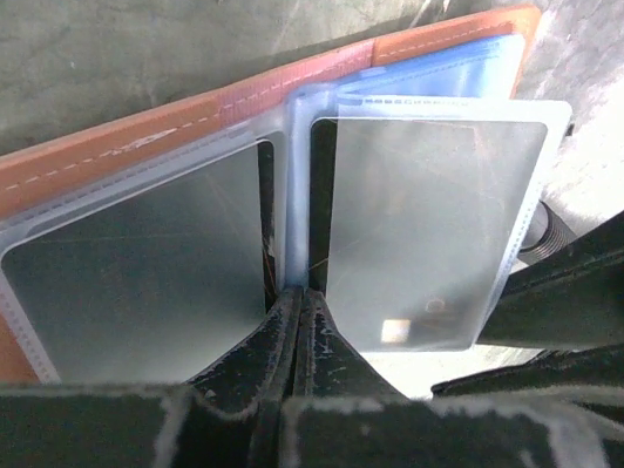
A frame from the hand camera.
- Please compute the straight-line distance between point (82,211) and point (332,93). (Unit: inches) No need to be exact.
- 2 in or so.
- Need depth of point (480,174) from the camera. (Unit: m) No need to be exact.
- It's 0.12 m away.
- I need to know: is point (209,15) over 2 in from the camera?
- yes
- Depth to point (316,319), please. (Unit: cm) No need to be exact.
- It's about 11 cm away.
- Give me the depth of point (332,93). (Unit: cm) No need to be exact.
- Its depth is about 11 cm.
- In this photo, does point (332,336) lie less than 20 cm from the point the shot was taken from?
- yes
